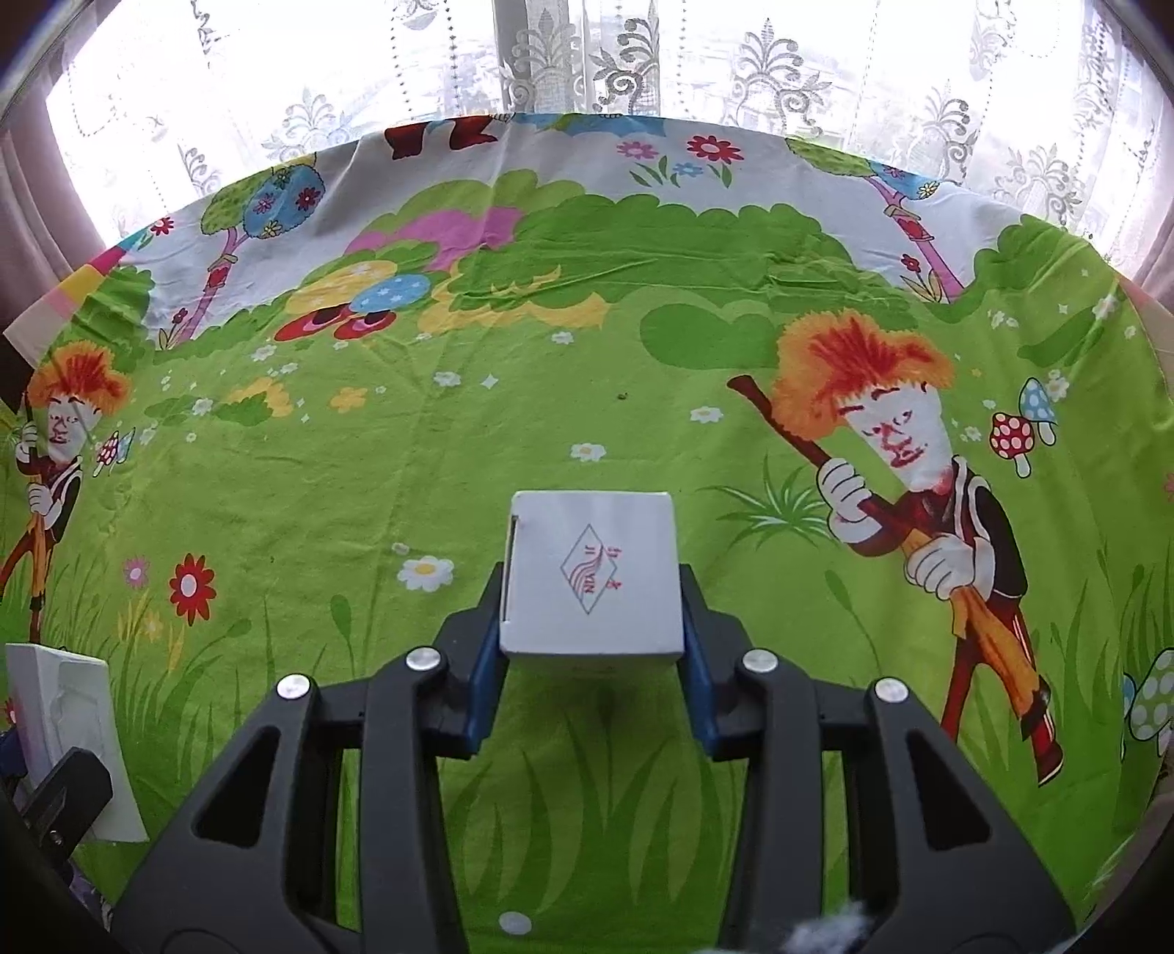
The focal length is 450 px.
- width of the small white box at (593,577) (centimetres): 3.9
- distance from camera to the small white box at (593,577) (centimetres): 9.6
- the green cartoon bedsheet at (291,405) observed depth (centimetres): 19.7
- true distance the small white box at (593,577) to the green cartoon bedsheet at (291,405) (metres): 0.195
